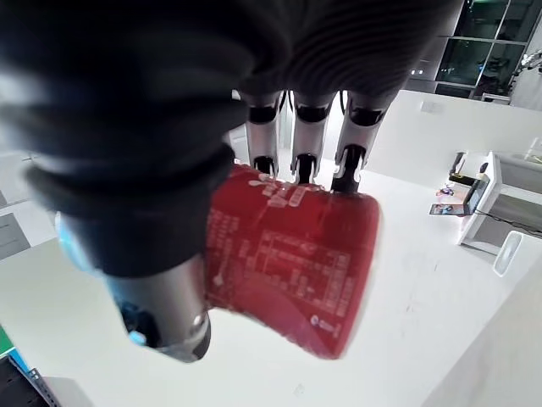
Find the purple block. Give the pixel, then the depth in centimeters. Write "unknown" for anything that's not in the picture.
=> unknown
